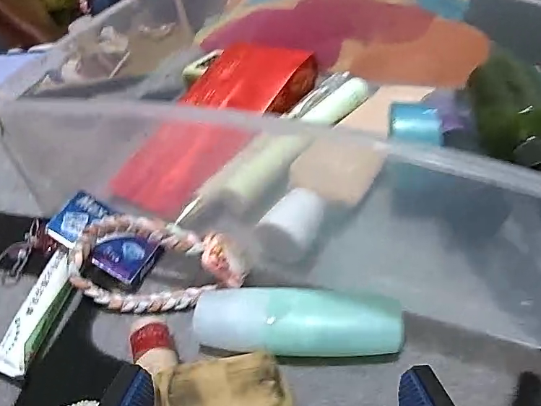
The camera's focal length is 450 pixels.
Prompt: If I want a cropped picture showing the toothpaste tube without the mint bottle at (295, 331), should I cut from the right or left side? Answer in JSON.
Response: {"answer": "right"}

Prompt: Between the toothpaste tube and the mint bottle at (295, 331), which has the larger pixel column number, counting from the image's left edge: the mint bottle at (295, 331) or the toothpaste tube? Answer in JSON.
Response: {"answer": "the mint bottle"}

Prompt: Sorting by position in the frame with the highest in the image listed first, which of the tan pouch or the toothpaste tube comes first? Answer in JSON.
Response: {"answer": "the toothpaste tube"}

Prompt: Which side of the photo, top or bottom, should a crop start from so that the toothpaste tube disappears before the tan pouch? Answer in JSON.
Response: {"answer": "top"}

